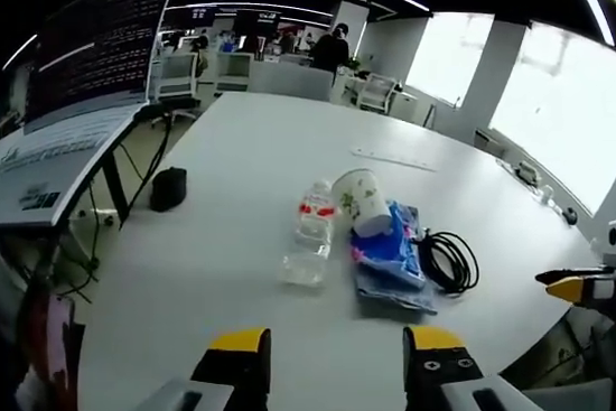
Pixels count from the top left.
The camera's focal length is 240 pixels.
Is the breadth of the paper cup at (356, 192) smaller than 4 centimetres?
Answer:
no
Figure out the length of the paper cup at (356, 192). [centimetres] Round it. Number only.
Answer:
9
